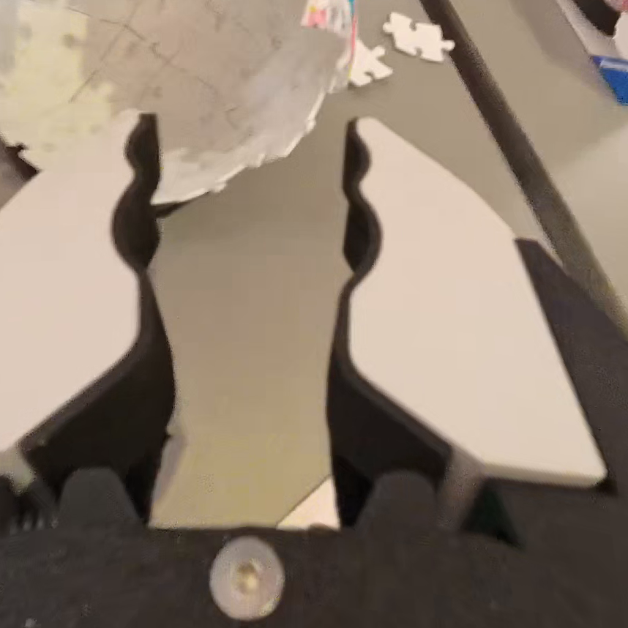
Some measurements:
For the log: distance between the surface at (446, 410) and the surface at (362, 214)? 3.7 centimetres
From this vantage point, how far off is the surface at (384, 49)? 29.8 centimetres
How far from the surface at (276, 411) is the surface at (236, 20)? 14.4 centimetres
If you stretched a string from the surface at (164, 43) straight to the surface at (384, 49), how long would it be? 20.1 centimetres
